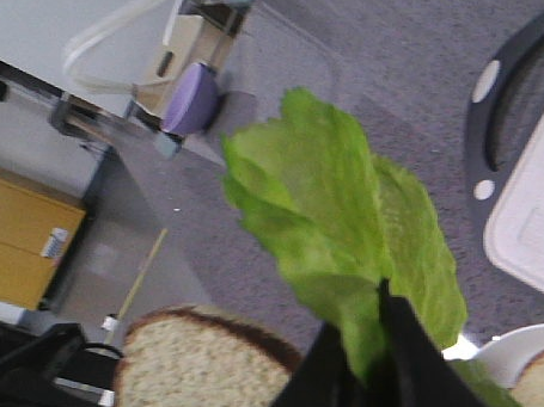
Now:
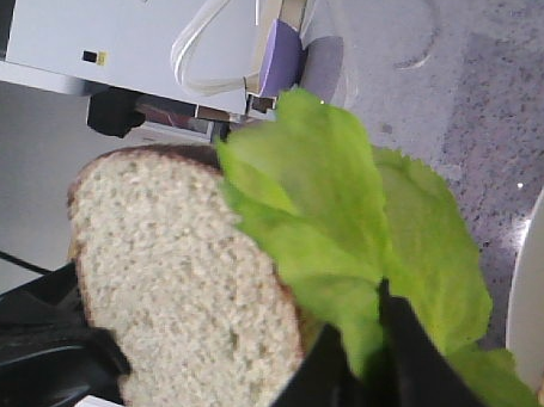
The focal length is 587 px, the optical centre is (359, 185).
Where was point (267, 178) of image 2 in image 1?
moved
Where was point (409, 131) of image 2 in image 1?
hidden
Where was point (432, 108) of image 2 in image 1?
hidden
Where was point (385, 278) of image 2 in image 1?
moved
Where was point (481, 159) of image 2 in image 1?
hidden
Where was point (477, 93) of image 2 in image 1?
hidden
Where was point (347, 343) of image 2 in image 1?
on the gripper
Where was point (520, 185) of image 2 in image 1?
hidden
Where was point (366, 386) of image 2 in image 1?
on the gripper
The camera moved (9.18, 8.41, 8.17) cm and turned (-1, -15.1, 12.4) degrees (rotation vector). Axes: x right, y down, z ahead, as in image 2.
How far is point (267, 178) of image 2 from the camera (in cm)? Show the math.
Match in image 1: it moved, so can't triangulate
Estimated depth: about 11.2 cm
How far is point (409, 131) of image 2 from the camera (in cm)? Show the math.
Match in image 1: hidden, so can't triangulate
Estimated depth: about 45.7 cm
